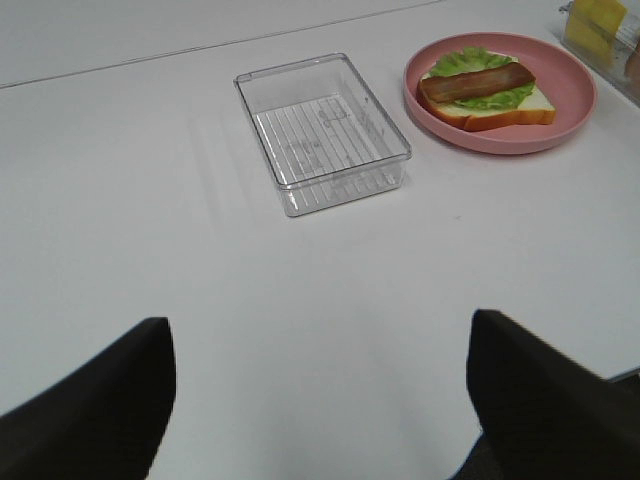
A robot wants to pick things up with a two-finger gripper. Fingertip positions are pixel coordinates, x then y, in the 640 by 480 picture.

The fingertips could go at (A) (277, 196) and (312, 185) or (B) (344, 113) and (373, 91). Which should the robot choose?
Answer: B

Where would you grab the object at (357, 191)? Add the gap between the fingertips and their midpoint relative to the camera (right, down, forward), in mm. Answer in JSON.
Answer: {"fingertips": [[349, 126], [387, 107]], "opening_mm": 54, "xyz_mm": [56, -111, 542]}

